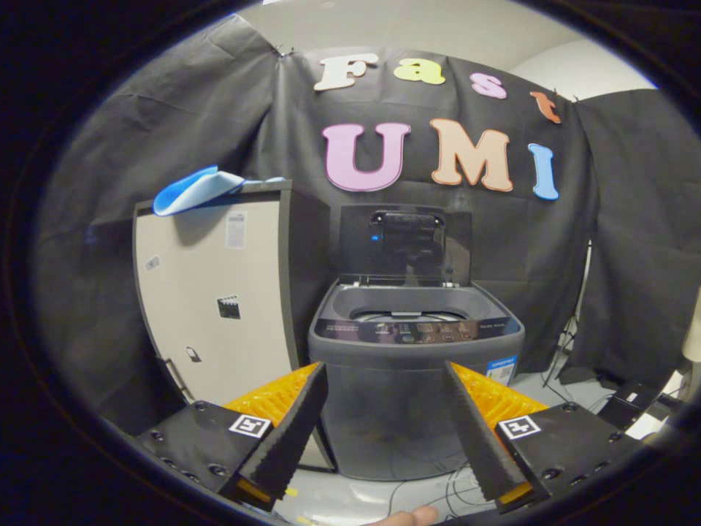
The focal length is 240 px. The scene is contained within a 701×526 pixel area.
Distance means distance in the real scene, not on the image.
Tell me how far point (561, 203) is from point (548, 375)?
1063 millimetres

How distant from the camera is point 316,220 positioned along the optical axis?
0.457 meters

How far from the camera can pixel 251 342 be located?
342mm

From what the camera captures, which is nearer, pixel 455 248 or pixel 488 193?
pixel 455 248

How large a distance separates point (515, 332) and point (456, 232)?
346 mm

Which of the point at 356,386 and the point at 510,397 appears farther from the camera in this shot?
the point at 356,386

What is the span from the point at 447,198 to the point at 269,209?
63.6cm

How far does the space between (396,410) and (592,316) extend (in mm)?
1189

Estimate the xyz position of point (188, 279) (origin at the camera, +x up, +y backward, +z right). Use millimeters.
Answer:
(-26, -324, -268)

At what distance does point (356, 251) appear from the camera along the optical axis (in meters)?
0.606

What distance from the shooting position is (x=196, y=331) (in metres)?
0.340

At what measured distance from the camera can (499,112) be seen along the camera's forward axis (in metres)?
0.638

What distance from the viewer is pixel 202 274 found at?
1.057ft

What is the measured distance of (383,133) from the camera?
2.357 ft

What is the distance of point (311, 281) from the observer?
440mm

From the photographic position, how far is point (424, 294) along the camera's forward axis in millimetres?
566

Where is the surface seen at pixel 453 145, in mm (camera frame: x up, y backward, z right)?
(481, -690, 337)

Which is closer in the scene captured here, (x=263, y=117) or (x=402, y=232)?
(x=402, y=232)

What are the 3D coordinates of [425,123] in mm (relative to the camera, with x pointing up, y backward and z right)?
(584, -692, 239)

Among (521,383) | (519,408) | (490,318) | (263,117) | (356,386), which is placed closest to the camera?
(519,408)

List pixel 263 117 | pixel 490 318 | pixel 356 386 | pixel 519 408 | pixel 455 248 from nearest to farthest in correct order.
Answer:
pixel 519 408, pixel 356 386, pixel 490 318, pixel 455 248, pixel 263 117

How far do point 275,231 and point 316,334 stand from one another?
7.32 inches

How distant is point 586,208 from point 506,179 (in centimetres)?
49.8
